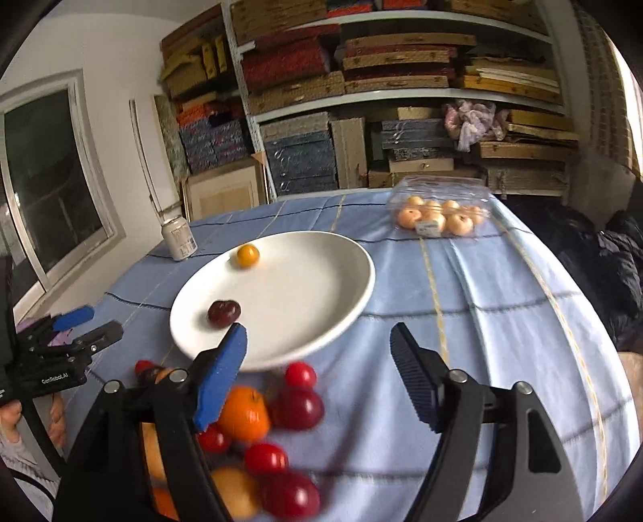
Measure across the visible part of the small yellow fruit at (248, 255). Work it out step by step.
Actual size ≈ 4.0 cm
Endpoints: (235, 262), (258, 250)
Size in pixels = sqrt((258 - 235)^2 + (262 - 250)^2) = 26 px
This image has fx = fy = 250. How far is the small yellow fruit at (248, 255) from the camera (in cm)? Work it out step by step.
Distance from the camera = focal length * actual size / size in pixels = 250 * 4.0 / 26 = 38.5 cm
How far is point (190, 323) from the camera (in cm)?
27.2
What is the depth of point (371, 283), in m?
0.25
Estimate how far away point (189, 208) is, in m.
1.48
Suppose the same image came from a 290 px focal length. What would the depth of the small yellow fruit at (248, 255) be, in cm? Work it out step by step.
Distance from the camera = focal length * actual size / size in pixels = 290 * 4.0 / 26 = 44.6 cm
